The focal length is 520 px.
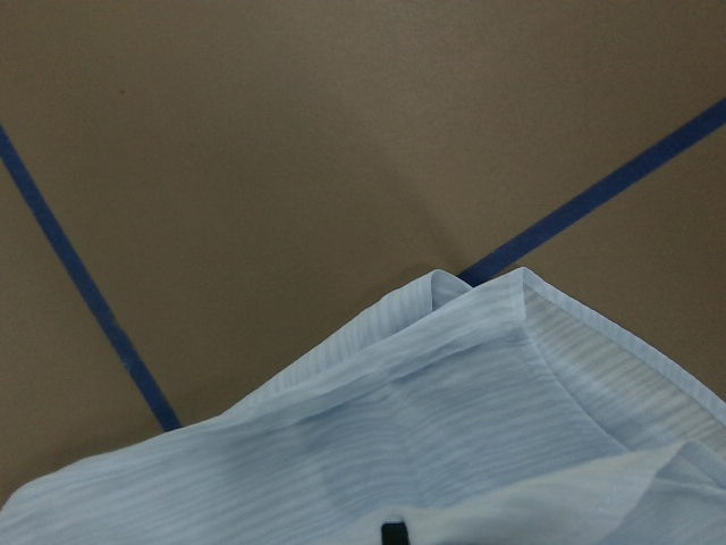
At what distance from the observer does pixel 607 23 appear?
0.246m

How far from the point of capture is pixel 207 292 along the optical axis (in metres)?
0.267

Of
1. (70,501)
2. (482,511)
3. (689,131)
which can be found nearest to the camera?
(482,511)

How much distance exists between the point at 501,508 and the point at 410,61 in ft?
0.662

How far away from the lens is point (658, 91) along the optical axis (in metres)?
0.242

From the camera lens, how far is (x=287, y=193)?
0.864ft

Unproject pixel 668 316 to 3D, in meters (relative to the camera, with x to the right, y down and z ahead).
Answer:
(0.137, 0.020, 0.236)

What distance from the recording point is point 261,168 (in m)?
0.266

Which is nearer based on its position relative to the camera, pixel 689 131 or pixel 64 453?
pixel 689 131

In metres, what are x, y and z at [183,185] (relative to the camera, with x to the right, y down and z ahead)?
(-0.094, -0.044, 0.271)

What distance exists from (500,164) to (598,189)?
4.6cm

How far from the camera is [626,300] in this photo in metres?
0.239

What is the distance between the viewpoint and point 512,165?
24.7 centimetres

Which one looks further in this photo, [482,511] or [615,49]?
[615,49]

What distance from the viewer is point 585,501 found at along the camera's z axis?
0.649ft

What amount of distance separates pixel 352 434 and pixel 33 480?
173 mm

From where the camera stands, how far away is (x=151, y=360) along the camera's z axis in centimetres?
26.9

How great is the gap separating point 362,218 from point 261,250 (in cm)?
5.3

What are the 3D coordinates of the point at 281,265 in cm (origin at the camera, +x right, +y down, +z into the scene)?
(-4.1, -0.3, 26.2)

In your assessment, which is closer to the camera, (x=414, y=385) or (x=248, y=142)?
(x=414, y=385)

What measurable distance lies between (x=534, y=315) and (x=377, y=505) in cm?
11.7

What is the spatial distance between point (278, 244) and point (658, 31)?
206mm

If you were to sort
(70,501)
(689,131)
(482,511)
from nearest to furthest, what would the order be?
(482,511)
(689,131)
(70,501)
